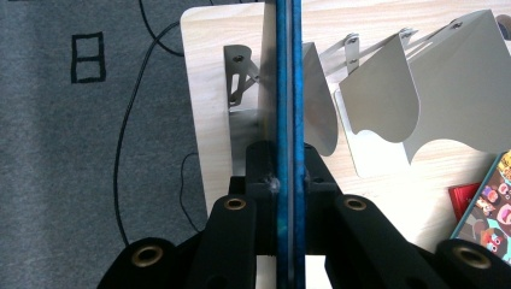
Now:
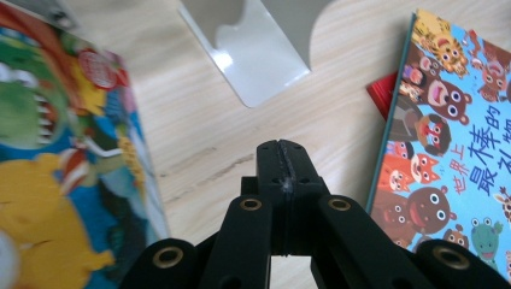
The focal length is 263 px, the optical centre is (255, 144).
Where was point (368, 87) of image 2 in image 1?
[450, 188]
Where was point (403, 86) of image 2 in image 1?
[480, 200]
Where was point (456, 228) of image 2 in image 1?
out of view
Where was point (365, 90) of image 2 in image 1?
[447, 190]
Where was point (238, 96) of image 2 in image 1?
[356, 168]
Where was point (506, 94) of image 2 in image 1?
out of view
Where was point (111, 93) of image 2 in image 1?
hidden
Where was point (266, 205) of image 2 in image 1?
on the gripper
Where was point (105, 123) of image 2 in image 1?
hidden
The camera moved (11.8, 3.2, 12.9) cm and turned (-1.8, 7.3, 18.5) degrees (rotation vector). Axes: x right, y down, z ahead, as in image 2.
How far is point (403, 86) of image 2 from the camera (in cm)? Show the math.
Match in image 1: (480, 200)
Lens distortion: small
Without the rotation = (480, 200) rotated by (1.8, -7.3, -18.5) degrees = (432, 125)
Parallax in y = 125 - 86 = 39 px
Pixels from centre = 125 - 144 = -19 px
Depth = (focal length * move down - pixels from centre * move ahead) / parallax = (263 * 3.2 - (-19) * 12.9) / 39 = (841.6 - (-245.1)) / 39 = 1086.7 / 39 = 27.9 cm
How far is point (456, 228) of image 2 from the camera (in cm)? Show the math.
Match in image 1: out of view, so can't triangulate
Depth ≈ 24.7 cm
